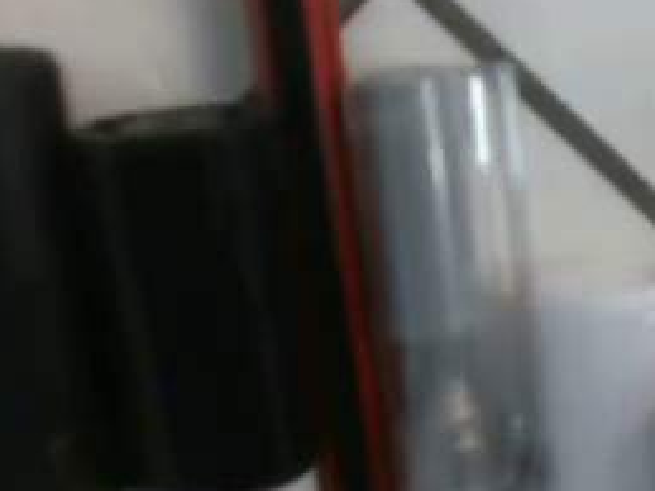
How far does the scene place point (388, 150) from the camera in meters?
0.122

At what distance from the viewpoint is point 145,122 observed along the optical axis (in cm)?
12.3

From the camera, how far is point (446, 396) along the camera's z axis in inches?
4.97

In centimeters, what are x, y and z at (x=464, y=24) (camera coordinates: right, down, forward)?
(1.1, -1.9, 12.9)

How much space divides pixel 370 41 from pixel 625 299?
3.1 centimetres

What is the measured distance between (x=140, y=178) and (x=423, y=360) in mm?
27

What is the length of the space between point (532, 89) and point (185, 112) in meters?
0.029

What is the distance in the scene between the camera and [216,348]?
123 millimetres

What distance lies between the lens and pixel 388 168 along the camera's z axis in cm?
12.3

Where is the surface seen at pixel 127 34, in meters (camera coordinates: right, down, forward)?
(-0.017, -0.018, 0.133)

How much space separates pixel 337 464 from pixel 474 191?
2.5cm

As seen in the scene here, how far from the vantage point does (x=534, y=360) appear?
128 millimetres

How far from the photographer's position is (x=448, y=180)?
12.3 cm

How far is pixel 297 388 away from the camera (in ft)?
0.411

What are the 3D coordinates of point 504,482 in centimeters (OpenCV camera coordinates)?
(1.5, 2.0, 12.8)

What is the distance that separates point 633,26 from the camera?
0.416 feet
